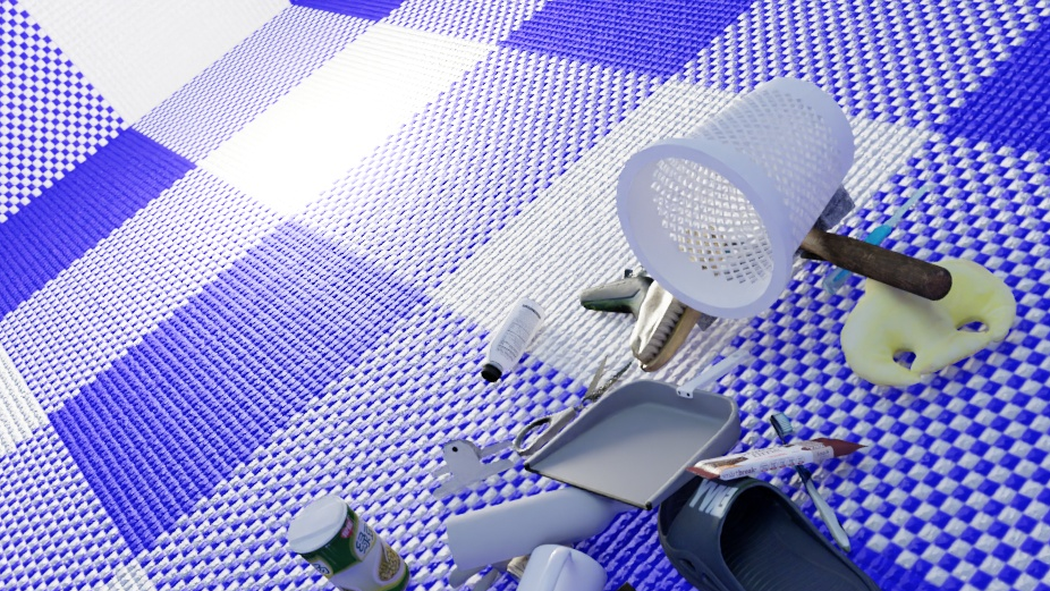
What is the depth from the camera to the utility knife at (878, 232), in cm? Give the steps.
Opposite edges: (927, 182), (825, 290)
Real span across the line of sight ≈ 16.3 cm
Span in pixels = √((927 - 825)² + (290 - 182)²) = 149 px
Focal length ≈ 1040 px
Depth = focal length × real span / span in pixels = 1040 × 16.3 / 149 = 113.8 cm
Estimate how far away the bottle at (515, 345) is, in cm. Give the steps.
Opposite edges: (537, 303), (484, 380)
Real span across the line of sight ≈ 11.2 cm
Span in pixels = √((537 - 484)² + (380 - 303)²) = 93 px
Depth = focal length × real span / span in pixels = 1040 × 11.2 / 93 = 125.2 cm
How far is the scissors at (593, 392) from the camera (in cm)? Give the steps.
Opposite edges: (519, 456), (632, 357)
Real span across the line of sight ≈ 16.6 cm
Span in pixels = √((632 - 519)² + (456 - 357)²) = 150 px
Depth = focal length × real span / span in pixels = 1040 × 16.6 / 150 = 115.1 cm
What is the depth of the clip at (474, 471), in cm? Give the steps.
Opposite edges: (433, 478), (510, 441)
Real span across the line of sight ≈ 9.4 cm
Span in pixels = √((510 - 433)² + (478 - 441)²) = 85 px
Depth = focal length × real span / span in pixels = 1040 × 9.4 / 85 = 115.0 cm
